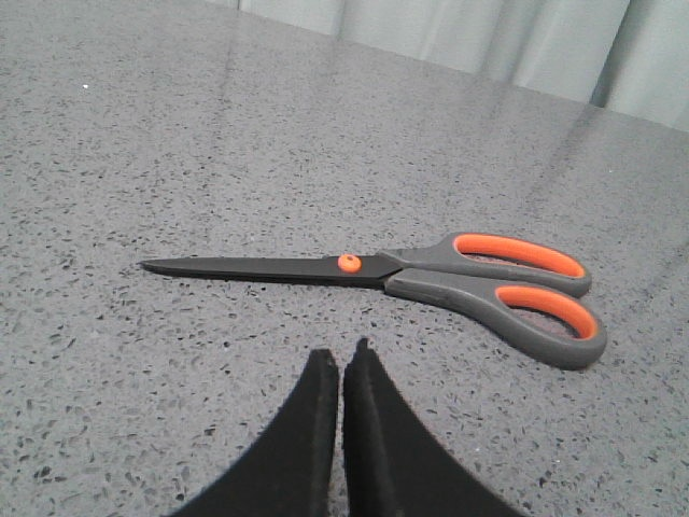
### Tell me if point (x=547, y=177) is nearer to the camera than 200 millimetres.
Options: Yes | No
No

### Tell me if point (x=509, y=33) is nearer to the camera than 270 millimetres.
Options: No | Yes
No

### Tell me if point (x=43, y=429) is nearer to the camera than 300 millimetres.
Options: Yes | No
Yes

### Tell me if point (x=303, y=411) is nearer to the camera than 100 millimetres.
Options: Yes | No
Yes

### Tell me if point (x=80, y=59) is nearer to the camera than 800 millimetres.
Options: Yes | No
Yes

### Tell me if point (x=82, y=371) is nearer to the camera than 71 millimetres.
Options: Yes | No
No

